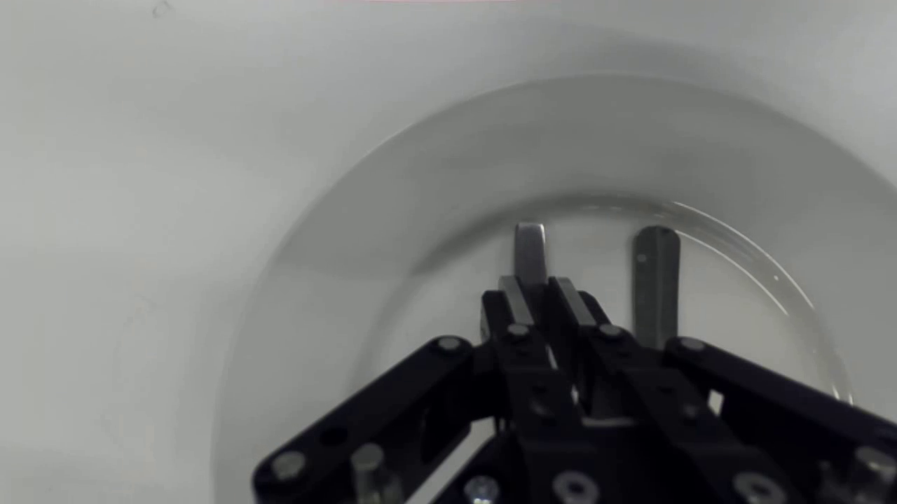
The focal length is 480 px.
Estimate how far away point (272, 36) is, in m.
0.196
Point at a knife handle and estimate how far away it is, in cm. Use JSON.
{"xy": [530, 251], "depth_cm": 17.2}
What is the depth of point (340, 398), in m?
0.165
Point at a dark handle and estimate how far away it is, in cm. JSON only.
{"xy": [656, 288], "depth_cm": 17.1}
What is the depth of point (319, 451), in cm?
8.4
